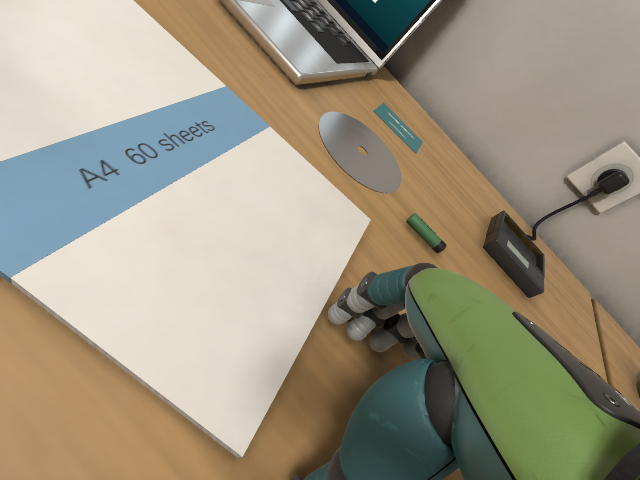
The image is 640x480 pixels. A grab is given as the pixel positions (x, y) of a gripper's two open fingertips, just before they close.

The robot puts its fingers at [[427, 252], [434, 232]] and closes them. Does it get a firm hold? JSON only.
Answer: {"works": true}

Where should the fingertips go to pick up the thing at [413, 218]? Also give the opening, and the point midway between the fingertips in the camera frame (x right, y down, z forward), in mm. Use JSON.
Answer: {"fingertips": [[403, 213], [445, 256]], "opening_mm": 65, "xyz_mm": [110, -5, 340]}

